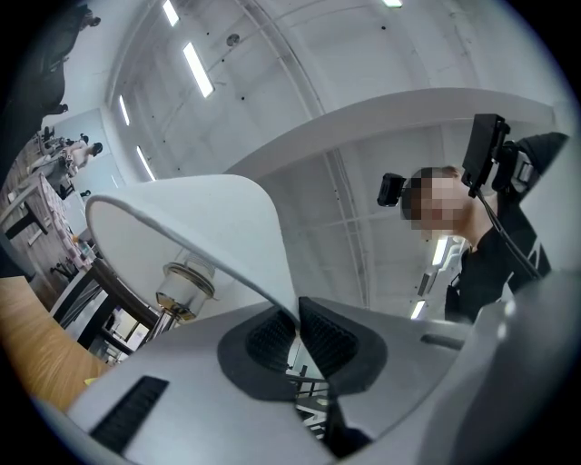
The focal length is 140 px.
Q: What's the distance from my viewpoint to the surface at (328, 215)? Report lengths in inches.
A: Approx. 104.9 inches
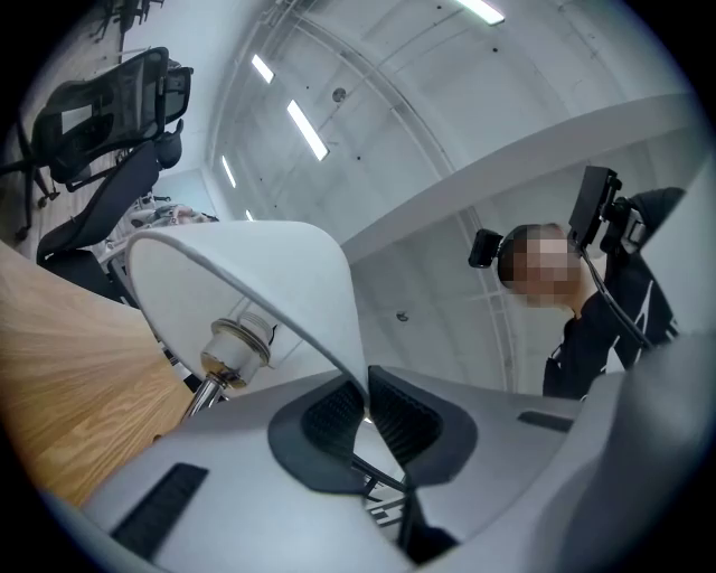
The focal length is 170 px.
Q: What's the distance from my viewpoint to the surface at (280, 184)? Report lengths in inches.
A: Approx. 150.2 inches
